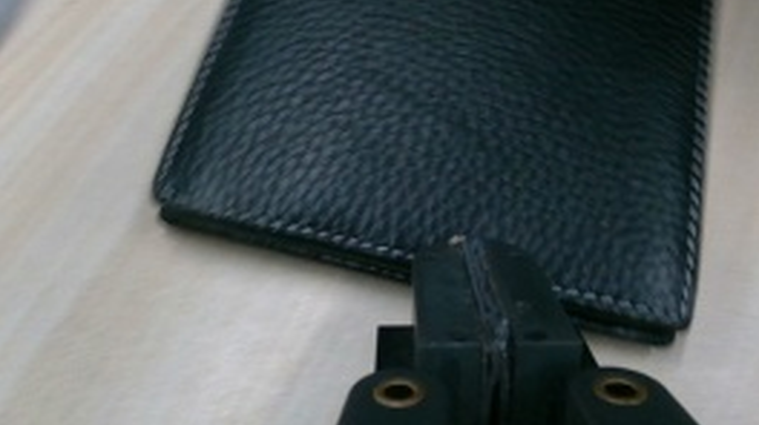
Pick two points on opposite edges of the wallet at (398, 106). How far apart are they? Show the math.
Real size ≈ 10.4 cm
Opposite edges: (190, 94), (704, 124)
Apparent size = √((704 − 190)² + (124 − 94)²) = 515 px
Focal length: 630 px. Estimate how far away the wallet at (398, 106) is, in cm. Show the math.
Depth = focal length × real size / apparent size = 630 × 10.4 / 515 = 12.7 cm
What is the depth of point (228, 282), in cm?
11.8
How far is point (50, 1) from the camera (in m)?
0.144
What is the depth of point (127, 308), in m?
0.116
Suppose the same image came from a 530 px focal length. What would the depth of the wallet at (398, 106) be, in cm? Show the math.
Depth = focal length × real size / apparent size = 530 × 10.4 / 515 = 10.7 cm
